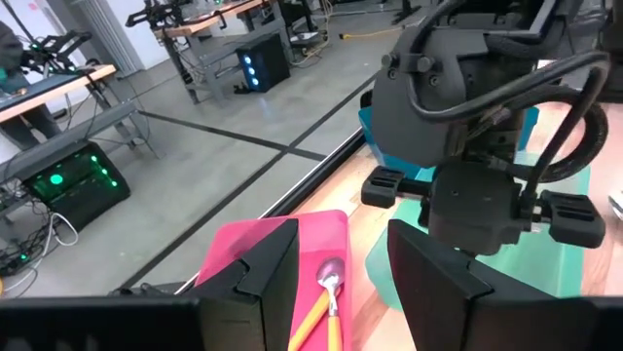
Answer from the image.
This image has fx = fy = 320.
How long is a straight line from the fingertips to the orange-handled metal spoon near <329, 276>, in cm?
31 centimetres
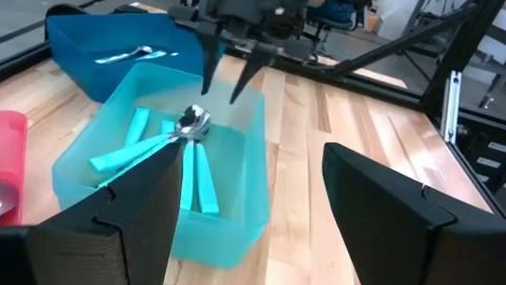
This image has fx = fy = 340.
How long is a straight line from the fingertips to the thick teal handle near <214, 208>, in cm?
26 centimetres
